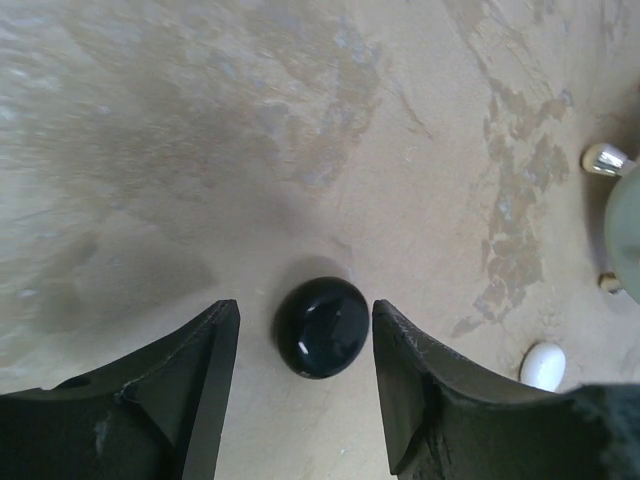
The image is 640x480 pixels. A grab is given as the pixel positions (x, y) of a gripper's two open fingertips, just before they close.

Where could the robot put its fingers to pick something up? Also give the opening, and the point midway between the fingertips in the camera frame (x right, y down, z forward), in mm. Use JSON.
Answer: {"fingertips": [[275, 387], [355, 263]], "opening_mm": 71, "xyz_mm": [-4, 39, 191]}

